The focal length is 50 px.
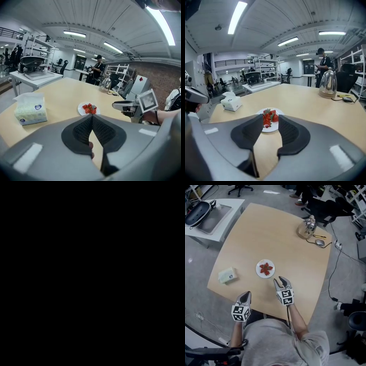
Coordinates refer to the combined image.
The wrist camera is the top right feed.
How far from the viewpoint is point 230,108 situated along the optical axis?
28.2cm

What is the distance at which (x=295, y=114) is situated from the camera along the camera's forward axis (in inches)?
10.04

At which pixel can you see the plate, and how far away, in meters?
(270, 128), 0.182 meters

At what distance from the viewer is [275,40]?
7.170 feet

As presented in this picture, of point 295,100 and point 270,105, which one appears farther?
point 295,100

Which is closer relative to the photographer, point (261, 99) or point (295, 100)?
point (295, 100)

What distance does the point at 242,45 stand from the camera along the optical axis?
87.35 inches

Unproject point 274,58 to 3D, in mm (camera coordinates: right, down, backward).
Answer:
(-75, -2813, -4212)

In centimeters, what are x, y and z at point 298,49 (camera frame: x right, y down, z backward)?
(197.2, -341.8, -364.7)

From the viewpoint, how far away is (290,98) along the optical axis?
41.3 centimetres

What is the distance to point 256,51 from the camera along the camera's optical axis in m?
3.060

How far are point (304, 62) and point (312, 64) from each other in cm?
82.2

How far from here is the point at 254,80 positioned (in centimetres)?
100.4

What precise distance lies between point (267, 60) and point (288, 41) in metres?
1.667

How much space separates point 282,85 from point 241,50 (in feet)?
12.273

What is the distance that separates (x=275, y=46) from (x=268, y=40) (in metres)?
0.970

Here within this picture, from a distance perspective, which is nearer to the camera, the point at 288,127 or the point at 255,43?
the point at 288,127

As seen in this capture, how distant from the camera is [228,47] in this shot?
71.27 inches
